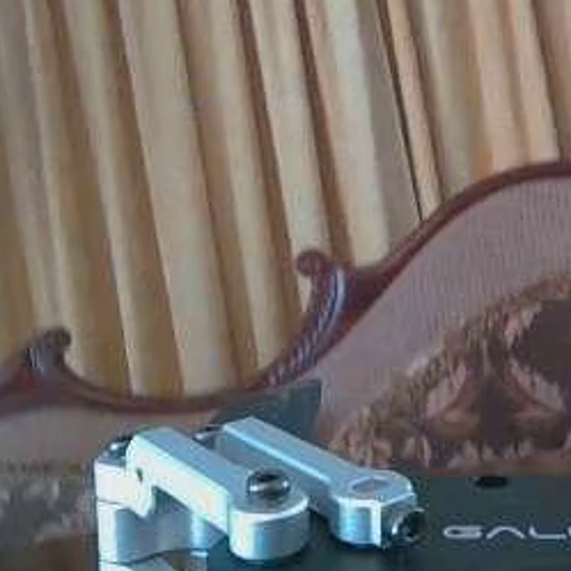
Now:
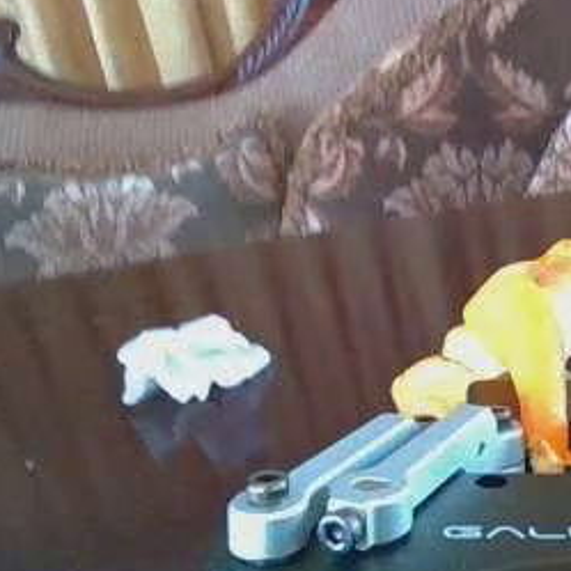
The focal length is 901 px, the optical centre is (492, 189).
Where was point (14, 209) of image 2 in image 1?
[47, 509]
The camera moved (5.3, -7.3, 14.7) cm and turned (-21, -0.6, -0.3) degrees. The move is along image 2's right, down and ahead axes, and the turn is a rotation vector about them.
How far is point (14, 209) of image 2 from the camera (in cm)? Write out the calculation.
Match in image 1: (47, 509)
Lens distortion: small
Without the rotation = (47, 509) rotated by (21, 0.6, 0.3) degrees = (83, 163)
Disparity in x = 83 − 14 = 69 px
Pixels from centre = 83 − 492 = -409 px
Depth = (focal length × move right − pixels from centre × move ahead) / disparity = (901 × 5.3 − (-409) × 14.7) / 69 = (4775.3 − (-6012.3)) / 69 = 10787.6 / 69 = 156.3 cm
